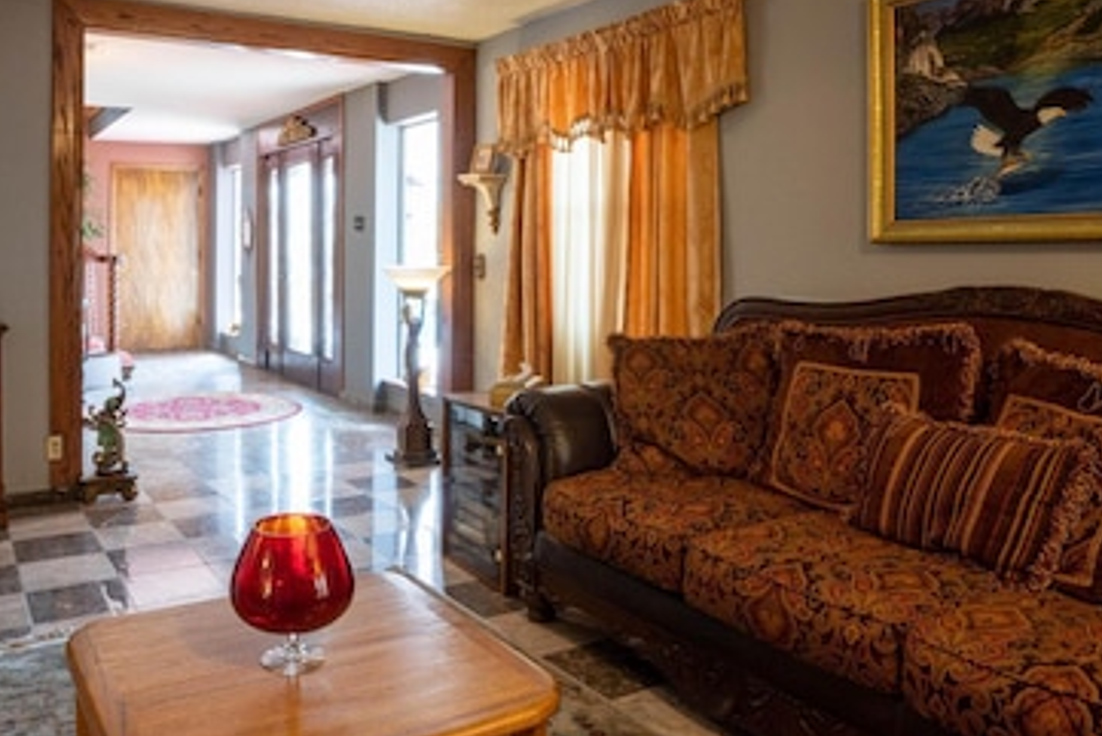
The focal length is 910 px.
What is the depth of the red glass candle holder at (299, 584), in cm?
154.3
